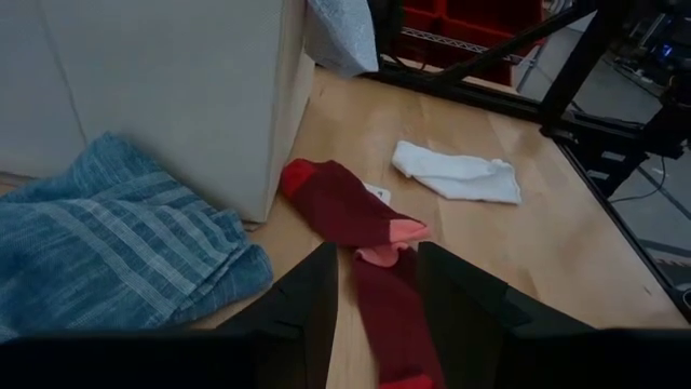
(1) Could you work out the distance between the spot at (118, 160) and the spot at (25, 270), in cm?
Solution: 8.4
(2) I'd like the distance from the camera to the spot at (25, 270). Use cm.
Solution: 18.2
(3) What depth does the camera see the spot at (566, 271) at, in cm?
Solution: 36.6
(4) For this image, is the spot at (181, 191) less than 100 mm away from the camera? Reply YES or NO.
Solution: NO
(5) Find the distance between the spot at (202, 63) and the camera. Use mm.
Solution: 199
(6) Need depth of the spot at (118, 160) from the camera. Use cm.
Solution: 23.5
